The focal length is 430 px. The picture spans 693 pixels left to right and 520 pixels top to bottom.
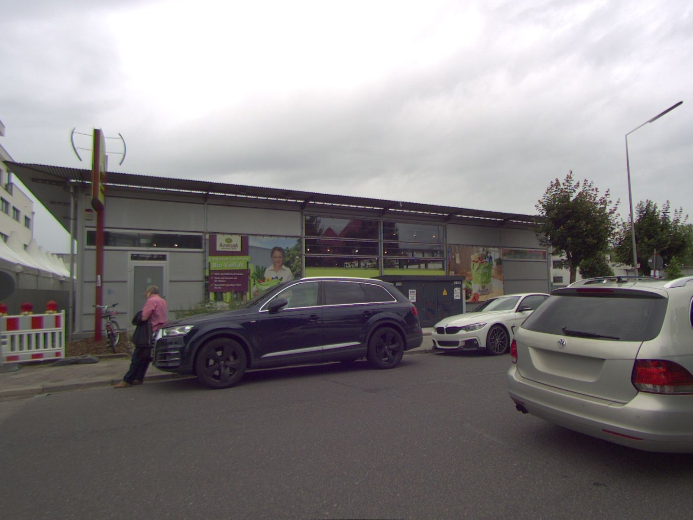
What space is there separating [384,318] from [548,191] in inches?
614

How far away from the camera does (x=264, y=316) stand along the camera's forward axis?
703 centimetres

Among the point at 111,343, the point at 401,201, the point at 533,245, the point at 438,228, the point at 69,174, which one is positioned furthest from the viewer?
the point at 533,245

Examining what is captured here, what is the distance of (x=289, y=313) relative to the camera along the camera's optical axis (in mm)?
7227

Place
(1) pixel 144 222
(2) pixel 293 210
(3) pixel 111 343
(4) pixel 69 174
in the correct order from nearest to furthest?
(3) pixel 111 343 → (4) pixel 69 174 → (1) pixel 144 222 → (2) pixel 293 210

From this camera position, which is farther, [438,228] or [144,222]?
[438,228]

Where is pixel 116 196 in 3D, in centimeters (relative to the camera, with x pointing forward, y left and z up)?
(1453, 765, 203)

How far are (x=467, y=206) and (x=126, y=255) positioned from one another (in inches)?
563

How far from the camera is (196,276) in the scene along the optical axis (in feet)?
51.0

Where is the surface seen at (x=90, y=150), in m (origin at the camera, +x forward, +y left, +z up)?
(10.44, 6.10, 2.52)

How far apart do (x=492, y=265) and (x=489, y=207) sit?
11.3 ft

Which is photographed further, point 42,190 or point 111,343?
point 42,190

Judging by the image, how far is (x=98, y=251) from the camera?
14.2 meters

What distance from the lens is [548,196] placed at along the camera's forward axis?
803 inches

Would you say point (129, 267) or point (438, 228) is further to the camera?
point (438, 228)

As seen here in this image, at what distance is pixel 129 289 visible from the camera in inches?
570

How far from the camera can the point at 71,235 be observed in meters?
14.0

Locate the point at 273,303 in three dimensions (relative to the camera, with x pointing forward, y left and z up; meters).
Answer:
(7.18, 1.22, -0.71)

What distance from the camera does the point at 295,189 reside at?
53.4 ft

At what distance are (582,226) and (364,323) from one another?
16229mm

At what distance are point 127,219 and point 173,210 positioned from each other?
1484mm

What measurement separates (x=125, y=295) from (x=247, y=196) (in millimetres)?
5328

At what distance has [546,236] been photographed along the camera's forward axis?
67.5 feet
